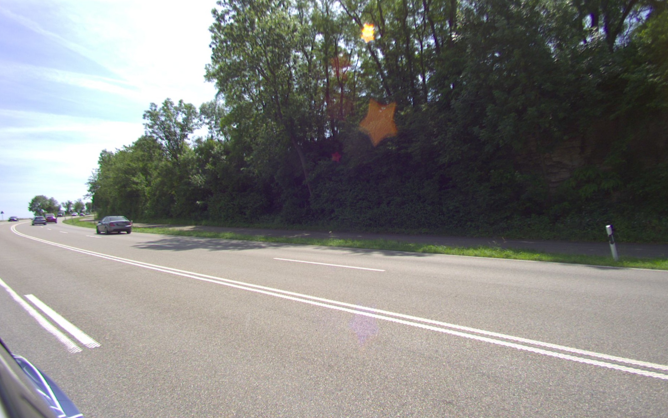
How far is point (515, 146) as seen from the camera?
64.2 feet

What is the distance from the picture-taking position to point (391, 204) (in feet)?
88.6

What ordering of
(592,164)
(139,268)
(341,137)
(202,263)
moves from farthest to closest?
(341,137)
(592,164)
(202,263)
(139,268)

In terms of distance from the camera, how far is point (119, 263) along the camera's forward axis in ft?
37.1

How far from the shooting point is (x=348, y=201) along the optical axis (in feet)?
82.2

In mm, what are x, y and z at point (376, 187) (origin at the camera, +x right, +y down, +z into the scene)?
(2805, -1375, 23755)

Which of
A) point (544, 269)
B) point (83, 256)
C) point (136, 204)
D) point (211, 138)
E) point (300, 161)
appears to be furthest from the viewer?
point (136, 204)

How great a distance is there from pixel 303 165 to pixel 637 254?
849 inches

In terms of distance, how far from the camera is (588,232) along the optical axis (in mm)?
15810

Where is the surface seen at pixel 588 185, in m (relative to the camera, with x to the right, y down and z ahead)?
(12.36, -1.11, 17.55)

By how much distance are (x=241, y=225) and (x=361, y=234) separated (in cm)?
1441

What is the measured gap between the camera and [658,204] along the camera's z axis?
1526 centimetres

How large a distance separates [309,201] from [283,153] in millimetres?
4358

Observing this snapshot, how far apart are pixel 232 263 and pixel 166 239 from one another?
14146mm

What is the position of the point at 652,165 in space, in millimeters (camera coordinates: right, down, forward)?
(14831, -1982, 16862)

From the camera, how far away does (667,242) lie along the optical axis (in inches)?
542

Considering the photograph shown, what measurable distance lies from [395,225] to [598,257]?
1174 cm

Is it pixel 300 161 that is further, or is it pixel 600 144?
pixel 300 161

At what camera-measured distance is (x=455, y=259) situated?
10552 mm

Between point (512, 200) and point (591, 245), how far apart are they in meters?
5.70

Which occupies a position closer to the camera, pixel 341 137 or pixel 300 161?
pixel 341 137

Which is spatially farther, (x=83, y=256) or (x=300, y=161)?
(x=300, y=161)

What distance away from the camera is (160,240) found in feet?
71.2
